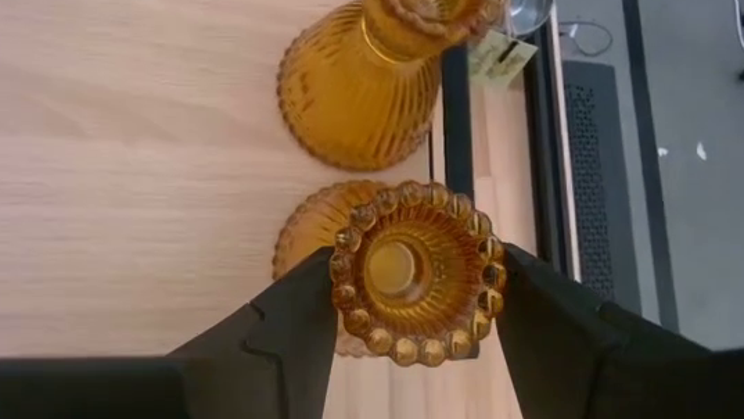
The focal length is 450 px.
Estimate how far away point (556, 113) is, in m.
0.38
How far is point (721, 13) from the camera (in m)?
1.70
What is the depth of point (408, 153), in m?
0.19
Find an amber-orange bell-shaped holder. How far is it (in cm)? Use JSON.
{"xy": [417, 268], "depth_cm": 10.8}
